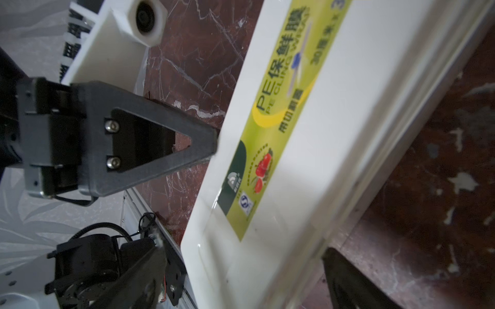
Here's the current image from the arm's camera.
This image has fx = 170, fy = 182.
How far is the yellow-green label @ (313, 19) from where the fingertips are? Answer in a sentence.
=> Measured at the fingertips, my distance to the yellow-green label @ (313, 19) is 10.7 cm.
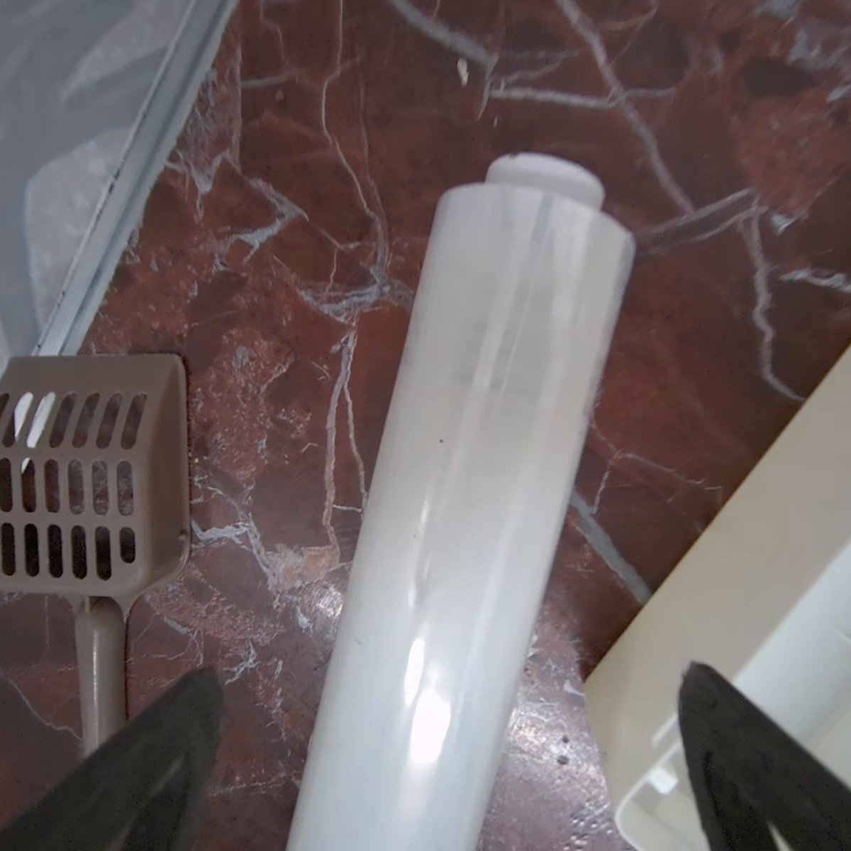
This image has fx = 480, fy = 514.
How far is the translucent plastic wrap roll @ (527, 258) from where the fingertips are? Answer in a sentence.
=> Measured at the fingertips, my distance to the translucent plastic wrap roll @ (527, 258) is 10.4 cm.
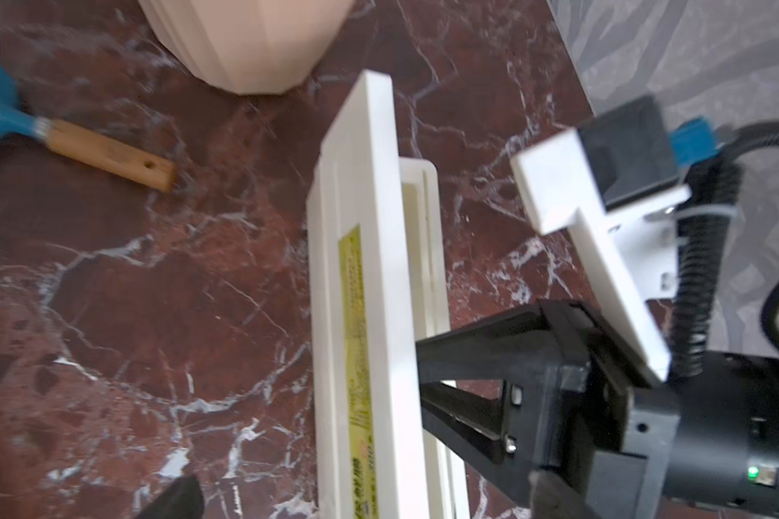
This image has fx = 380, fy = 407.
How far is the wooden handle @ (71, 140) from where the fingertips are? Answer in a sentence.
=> Measured at the fingertips, my distance to the wooden handle @ (71, 140) is 29.9 cm.
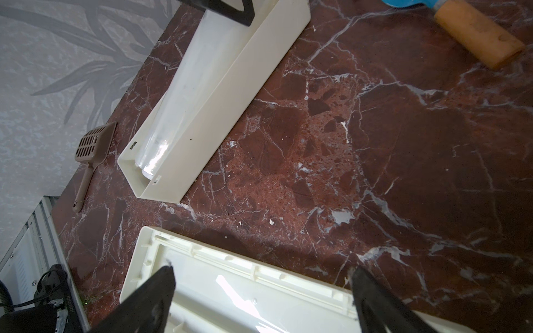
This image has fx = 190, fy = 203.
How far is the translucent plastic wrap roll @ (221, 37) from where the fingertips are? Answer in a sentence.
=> Measured at the fingertips, my distance to the translucent plastic wrap roll @ (221, 37) is 24.4 cm.
